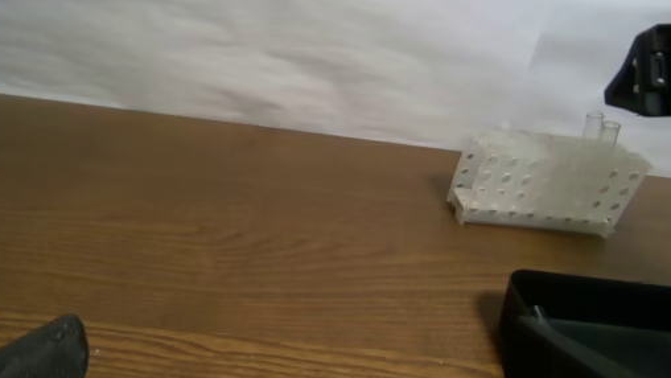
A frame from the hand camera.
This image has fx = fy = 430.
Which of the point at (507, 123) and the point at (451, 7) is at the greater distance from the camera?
the point at (507, 123)
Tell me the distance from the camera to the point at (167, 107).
0.613m
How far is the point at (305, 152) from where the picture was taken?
0.579m
